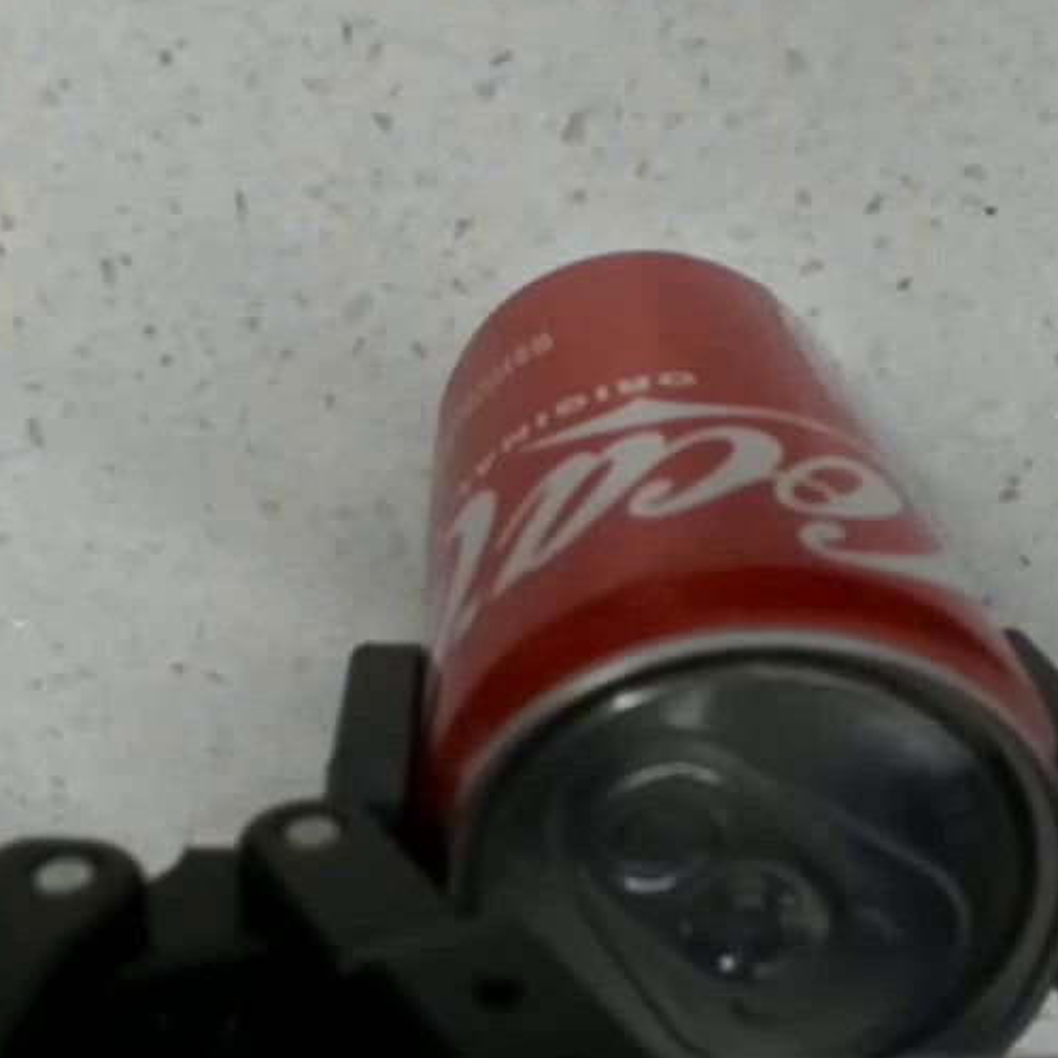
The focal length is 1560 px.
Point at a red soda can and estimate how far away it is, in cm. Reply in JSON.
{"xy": [740, 744], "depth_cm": 12.9}
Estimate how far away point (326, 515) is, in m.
0.227
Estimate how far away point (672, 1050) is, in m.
0.139
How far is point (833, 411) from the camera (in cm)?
16.8
